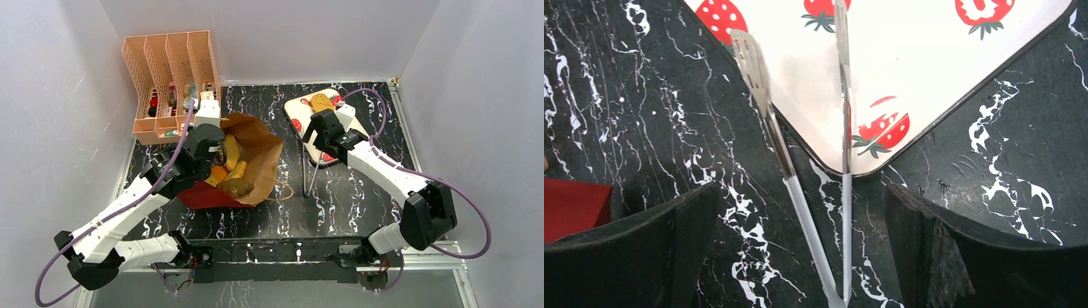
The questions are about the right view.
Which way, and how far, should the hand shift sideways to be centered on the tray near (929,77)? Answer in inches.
right 4.4
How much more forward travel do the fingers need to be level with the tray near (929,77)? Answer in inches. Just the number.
5.2
